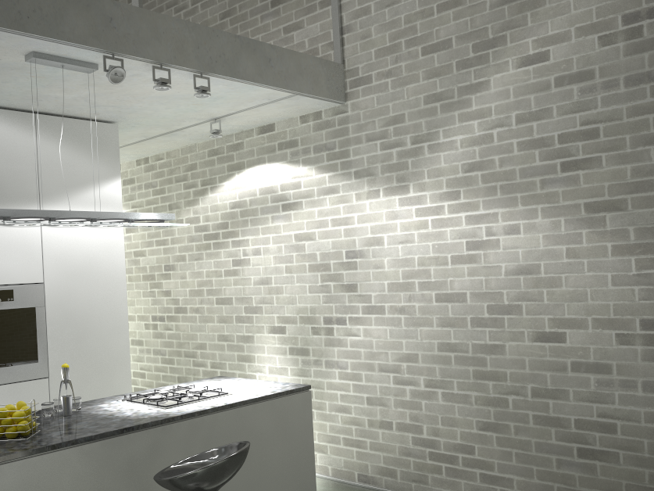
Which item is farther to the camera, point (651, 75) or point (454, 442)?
point (454, 442)

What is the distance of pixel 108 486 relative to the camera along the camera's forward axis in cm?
326

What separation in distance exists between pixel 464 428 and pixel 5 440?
2963 millimetres

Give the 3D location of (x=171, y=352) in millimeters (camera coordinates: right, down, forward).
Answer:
(-1592, 1092, 7012)

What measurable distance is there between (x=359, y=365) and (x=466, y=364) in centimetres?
94

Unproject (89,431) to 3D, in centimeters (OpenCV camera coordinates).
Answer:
(-116, 90, 331)

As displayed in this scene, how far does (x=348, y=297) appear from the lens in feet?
17.9

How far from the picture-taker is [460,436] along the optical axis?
15.8ft

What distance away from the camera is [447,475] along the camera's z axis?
4.88 m

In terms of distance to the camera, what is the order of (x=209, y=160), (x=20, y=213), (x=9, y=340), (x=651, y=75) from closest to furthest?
(x=20, y=213)
(x=651, y=75)
(x=9, y=340)
(x=209, y=160)

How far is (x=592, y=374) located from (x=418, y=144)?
6.40ft

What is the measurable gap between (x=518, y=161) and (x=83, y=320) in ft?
11.1

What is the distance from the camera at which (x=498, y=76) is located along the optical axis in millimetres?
4610

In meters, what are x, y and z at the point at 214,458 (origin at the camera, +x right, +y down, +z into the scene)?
(-0.54, 1.03, 3.29)

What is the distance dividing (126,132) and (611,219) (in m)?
4.00

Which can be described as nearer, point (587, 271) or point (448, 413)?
point (587, 271)

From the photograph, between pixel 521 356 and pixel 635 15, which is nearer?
pixel 635 15

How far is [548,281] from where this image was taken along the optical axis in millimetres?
4395

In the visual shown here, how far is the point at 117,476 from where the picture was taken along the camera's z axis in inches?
130

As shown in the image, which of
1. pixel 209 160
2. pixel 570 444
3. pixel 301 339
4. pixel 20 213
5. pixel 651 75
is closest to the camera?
pixel 20 213

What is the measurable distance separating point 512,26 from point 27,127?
11.4ft

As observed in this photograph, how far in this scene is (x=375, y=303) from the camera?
529 centimetres

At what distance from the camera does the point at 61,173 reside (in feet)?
17.1
